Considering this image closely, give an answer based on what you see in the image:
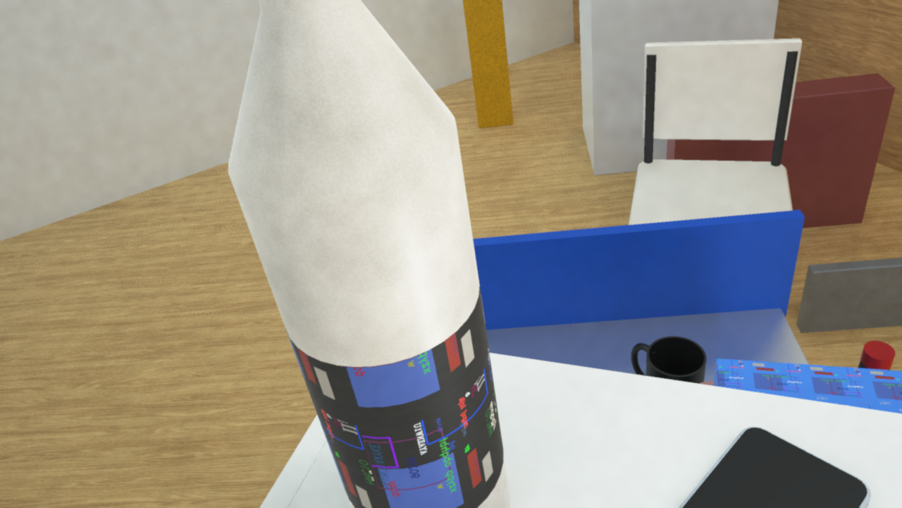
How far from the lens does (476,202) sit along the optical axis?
10.179ft

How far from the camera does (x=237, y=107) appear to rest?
3.657m

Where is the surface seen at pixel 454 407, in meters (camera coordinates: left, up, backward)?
(-0.001, -0.067, -0.308)

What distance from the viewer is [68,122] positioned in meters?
3.310

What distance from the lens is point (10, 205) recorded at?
3.361 metres

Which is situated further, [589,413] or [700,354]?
[700,354]

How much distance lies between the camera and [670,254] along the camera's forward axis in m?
1.110

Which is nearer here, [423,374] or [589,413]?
[423,374]

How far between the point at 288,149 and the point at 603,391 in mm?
295

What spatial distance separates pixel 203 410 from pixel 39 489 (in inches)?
20.09

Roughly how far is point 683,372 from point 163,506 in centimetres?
162.5

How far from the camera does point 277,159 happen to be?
236mm

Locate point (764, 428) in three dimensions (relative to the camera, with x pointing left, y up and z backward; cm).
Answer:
(-18.5, -10.3, -41.5)

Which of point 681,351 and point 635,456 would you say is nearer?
point 635,456

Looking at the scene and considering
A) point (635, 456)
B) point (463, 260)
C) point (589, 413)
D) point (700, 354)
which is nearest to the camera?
point (463, 260)

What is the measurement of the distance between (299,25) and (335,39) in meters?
0.012

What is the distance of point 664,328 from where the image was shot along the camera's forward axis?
116.5 centimetres

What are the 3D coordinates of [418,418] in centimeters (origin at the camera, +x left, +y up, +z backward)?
(1.4, -7.0, -30.1)

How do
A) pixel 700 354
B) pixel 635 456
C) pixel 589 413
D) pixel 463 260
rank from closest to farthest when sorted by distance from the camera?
1. pixel 463 260
2. pixel 635 456
3. pixel 589 413
4. pixel 700 354

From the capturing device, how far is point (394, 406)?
294 mm

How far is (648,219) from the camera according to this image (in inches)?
80.08

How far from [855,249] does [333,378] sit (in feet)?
8.761

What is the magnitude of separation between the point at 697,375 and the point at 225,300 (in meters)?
2.201
